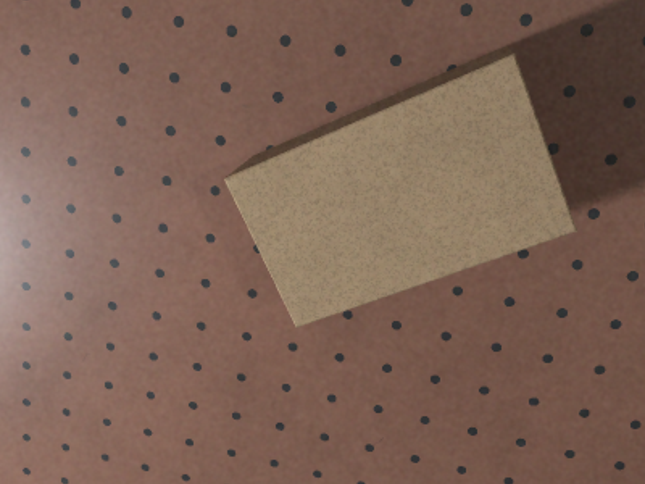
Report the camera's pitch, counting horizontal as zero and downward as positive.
69°.

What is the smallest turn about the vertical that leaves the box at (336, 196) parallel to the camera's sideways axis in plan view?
24°.

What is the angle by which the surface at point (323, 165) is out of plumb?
90°.

